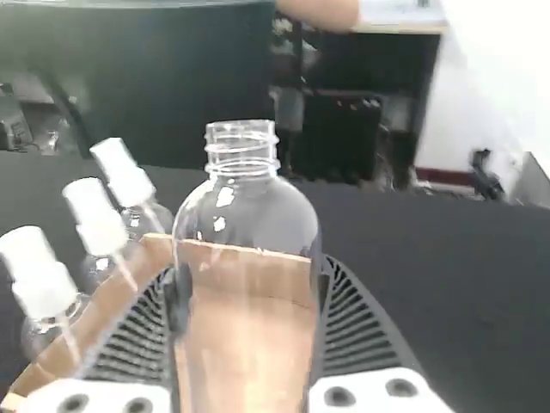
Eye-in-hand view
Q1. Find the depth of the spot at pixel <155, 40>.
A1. Somewhere near 705 mm.

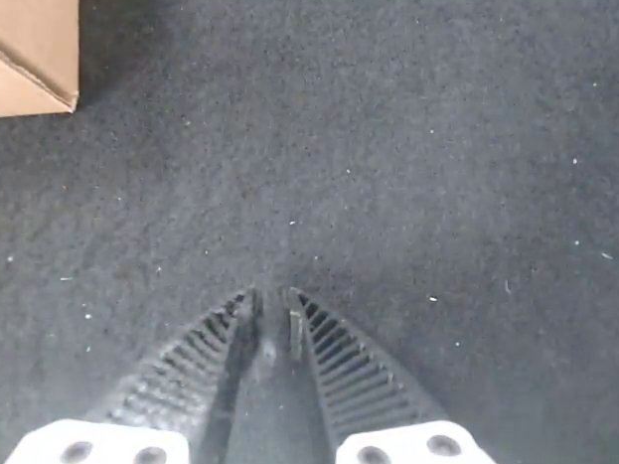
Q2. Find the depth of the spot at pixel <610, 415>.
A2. Somewhere near 141 mm.

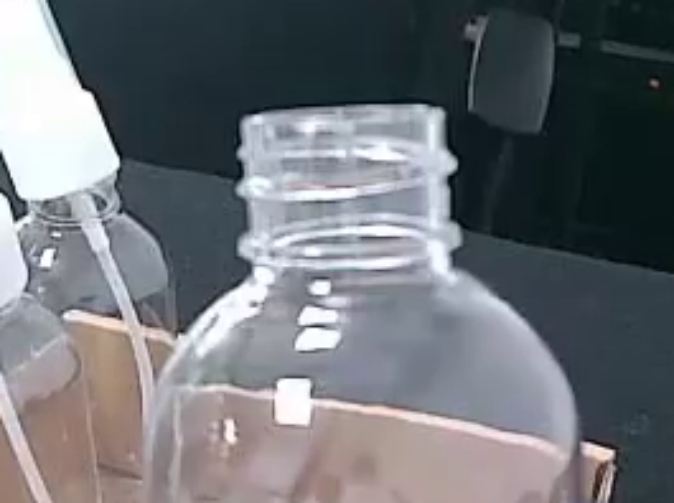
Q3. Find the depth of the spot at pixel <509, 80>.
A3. Somewhere near 1034 mm.

